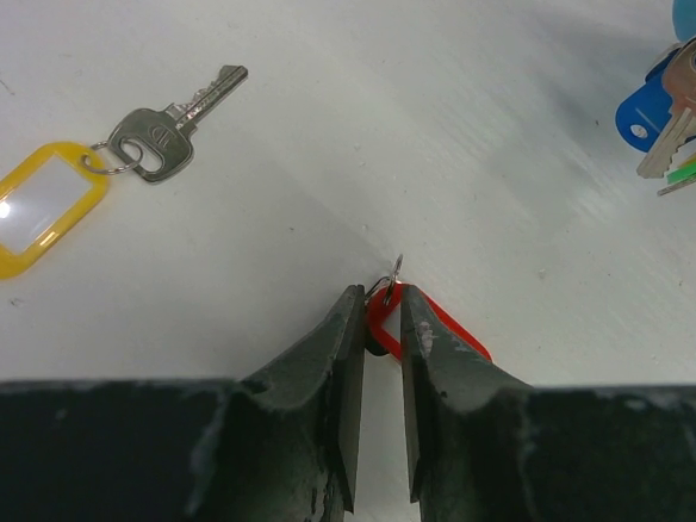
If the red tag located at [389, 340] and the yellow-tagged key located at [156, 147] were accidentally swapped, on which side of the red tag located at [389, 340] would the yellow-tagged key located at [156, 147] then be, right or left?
right
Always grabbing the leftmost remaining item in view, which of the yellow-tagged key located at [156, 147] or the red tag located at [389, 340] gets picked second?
the red tag
